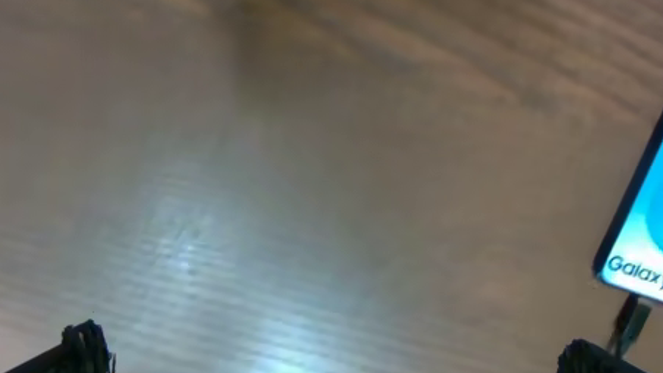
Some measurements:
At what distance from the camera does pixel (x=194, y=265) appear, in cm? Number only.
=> 24.6
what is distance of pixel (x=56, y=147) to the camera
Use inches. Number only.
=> 9.0
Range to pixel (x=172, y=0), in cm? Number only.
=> 22.3
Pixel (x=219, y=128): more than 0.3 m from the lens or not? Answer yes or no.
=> No
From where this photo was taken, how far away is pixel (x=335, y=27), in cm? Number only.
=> 23.3
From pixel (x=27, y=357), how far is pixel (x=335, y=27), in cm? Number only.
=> 23.3
